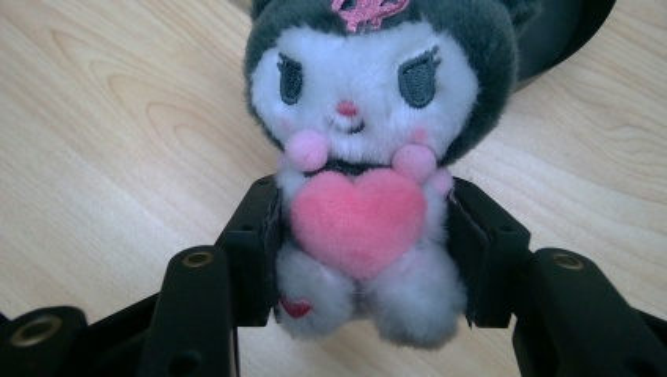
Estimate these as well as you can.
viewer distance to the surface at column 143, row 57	20.0cm
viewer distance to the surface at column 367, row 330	18.2cm
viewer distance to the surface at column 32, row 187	19.4cm
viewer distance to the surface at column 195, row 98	19.7cm
